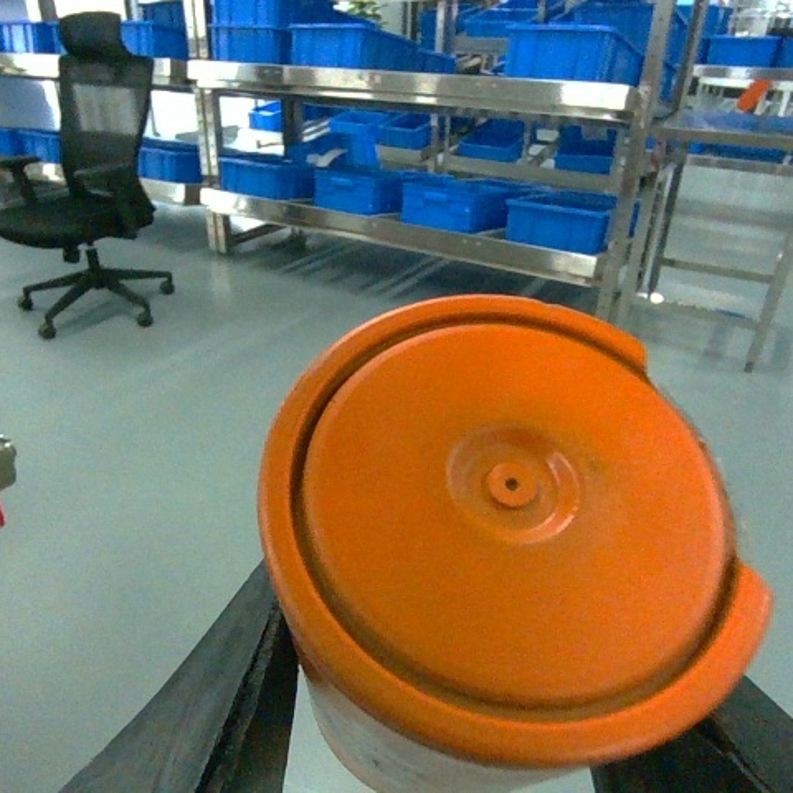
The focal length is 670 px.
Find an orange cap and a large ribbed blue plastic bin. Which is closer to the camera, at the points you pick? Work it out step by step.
Orange cap: pixel (498, 536), depth ≈ 6.4 cm
Large ribbed blue plastic bin: pixel (593, 53), depth ≈ 202.5 cm
Depths: 6.4 < 202.5
Answer: orange cap
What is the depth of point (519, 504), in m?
0.07
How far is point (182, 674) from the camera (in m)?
0.07
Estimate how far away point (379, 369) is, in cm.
6.8
